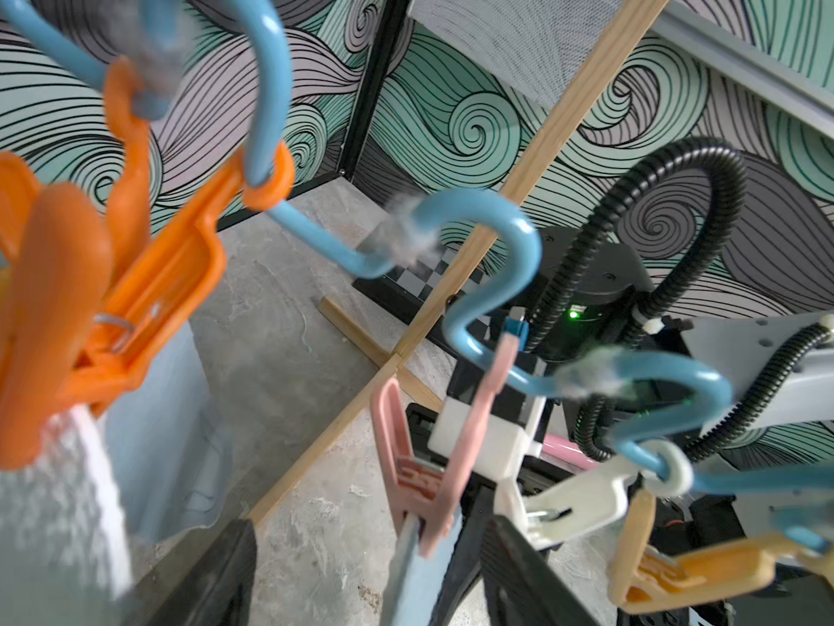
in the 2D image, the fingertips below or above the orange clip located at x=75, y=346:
below
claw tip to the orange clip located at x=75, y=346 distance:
7.7 centimetres
